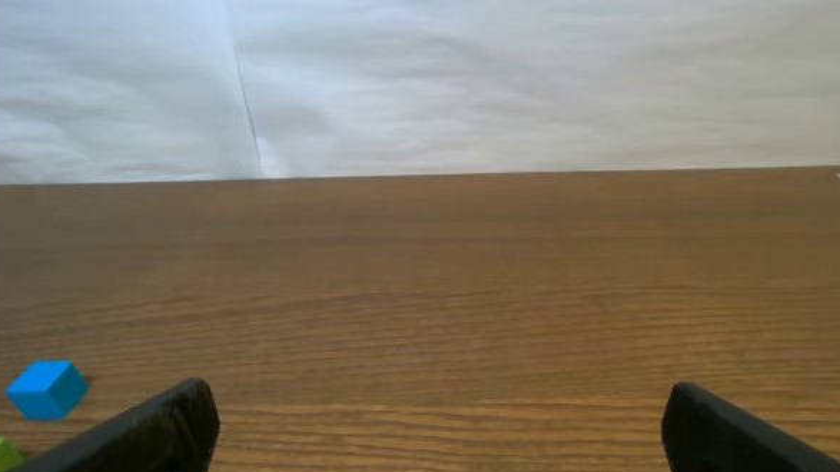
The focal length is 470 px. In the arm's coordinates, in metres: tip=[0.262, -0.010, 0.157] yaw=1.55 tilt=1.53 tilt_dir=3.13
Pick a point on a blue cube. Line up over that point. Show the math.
Blue cube: pixel (46, 386)
Going straight down, the gripper lands: below the picture
Gap right in the picture ≈ -0.256 m
Gap up in the picture ≈ 0.138 m
Picture right, in the arm's axes = (cos(yaw), sin(yaw)) = (cos(1.55), sin(1.55)) = (0.021, 1.000)
Picture up, in the arm's axes = (-sin(yaw), cos(yaw)) = (-1.000, 0.021)
Move = gap right * picture right + gap up * picture up = -0.256 * (0.021, 1.000) + 0.138 * (-1.000, 0.021) = (-0.143, -0.253) m
Goal = tip + move = (0.262, -0.010) + (-0.143, -0.253) = (0.119, -0.263) m
Length of the move = sqrt((-0.143)^2 + (-0.253)^2) = 0.291 m
Lined up already (within 0.02 m)? 0.291 >= 0.02, so no
